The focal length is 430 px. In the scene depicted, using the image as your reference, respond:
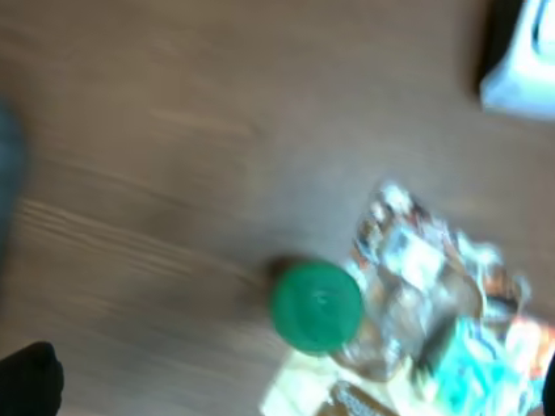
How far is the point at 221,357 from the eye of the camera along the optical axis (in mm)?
374

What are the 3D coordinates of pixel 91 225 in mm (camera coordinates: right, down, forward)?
(-164, 15, 374)

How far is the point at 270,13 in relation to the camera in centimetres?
39.3

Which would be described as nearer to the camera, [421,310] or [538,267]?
[421,310]

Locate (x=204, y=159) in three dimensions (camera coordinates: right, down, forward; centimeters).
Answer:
(-6.6, -4.3, 38.2)

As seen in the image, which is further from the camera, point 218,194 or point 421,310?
point 218,194

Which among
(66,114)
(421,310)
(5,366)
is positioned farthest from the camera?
(66,114)

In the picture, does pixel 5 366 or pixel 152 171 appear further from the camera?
pixel 152 171

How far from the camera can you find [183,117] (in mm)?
383

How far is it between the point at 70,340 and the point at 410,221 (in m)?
0.315

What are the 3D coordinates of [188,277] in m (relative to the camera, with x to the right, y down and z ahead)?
(-0.079, 0.062, 0.376)

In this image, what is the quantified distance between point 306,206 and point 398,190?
84 mm

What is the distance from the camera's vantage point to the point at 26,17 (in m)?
0.381

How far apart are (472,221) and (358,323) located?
0.556 feet

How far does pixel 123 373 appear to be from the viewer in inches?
14.52

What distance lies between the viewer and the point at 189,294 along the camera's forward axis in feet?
1.232

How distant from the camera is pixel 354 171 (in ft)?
1.275

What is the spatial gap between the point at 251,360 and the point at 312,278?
12.7cm

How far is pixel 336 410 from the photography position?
1.192ft

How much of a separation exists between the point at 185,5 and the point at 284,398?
363 mm

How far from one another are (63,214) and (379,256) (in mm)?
279

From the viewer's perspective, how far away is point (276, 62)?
1.281 ft

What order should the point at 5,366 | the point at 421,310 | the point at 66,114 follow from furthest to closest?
the point at 66,114
the point at 421,310
the point at 5,366
